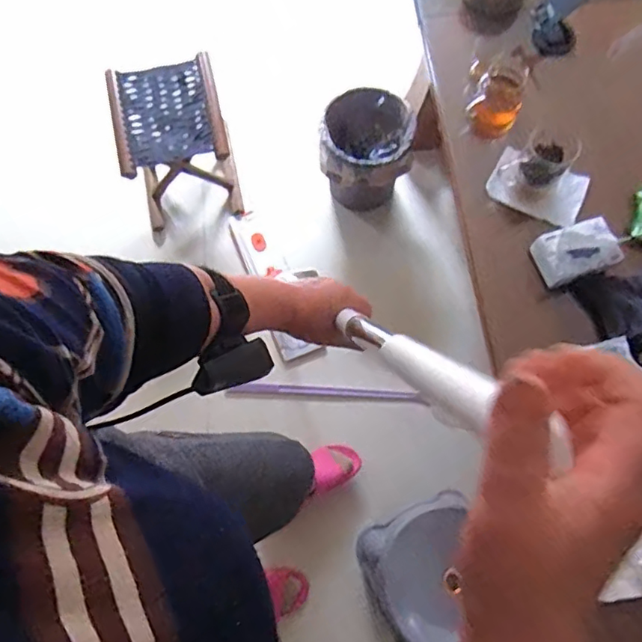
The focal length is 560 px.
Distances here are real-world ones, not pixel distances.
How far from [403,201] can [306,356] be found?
55.6cm

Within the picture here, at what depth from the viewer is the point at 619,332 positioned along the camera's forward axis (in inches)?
37.08

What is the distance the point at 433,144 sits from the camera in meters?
1.648

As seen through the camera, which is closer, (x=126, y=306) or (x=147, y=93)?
(x=126, y=306)

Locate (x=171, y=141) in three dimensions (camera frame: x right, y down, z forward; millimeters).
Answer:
(-367, -441, 1368)

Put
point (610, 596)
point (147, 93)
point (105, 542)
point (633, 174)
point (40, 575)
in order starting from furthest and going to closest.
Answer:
point (147, 93), point (633, 174), point (610, 596), point (105, 542), point (40, 575)

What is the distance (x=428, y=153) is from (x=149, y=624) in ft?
5.387

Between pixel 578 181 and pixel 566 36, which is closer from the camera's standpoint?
pixel 578 181

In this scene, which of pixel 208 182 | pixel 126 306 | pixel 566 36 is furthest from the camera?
pixel 208 182

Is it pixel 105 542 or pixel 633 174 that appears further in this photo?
pixel 633 174

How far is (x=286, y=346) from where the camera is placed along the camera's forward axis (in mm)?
1472

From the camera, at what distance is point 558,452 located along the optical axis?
0.220m

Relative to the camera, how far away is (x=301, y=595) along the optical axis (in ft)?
4.212

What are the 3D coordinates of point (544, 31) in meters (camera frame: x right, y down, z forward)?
(0.455, -0.590, 1.133)

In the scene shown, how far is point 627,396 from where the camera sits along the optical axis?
0.222m

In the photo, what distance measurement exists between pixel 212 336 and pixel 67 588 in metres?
0.300

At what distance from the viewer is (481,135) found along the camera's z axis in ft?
3.657

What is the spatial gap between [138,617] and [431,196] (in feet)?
5.307

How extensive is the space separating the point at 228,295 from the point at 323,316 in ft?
0.467

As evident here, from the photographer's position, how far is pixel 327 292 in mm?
598

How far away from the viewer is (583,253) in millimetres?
946

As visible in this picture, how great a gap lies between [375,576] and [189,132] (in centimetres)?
111.8

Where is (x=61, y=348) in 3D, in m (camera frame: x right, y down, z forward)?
(-0.123, 0.013, 0.264)
